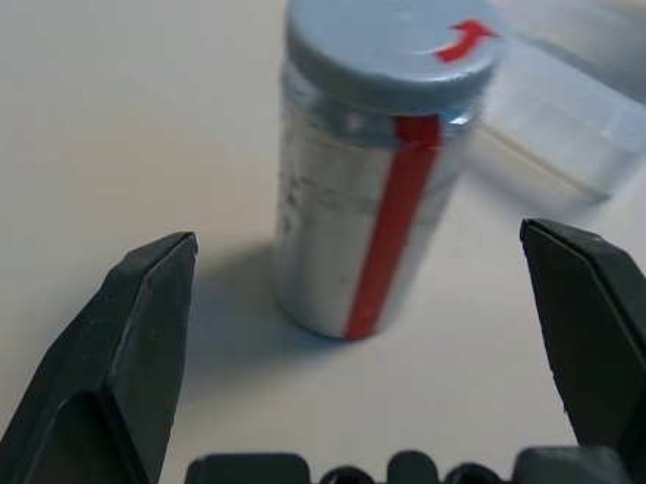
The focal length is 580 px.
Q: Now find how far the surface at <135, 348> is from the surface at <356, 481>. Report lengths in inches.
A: 1.7
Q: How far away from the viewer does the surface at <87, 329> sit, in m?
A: 0.086
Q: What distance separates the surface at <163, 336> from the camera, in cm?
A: 10.1
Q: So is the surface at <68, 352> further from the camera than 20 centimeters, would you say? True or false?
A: false
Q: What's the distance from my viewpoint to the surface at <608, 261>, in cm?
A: 9.7
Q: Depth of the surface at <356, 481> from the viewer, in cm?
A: 6.1
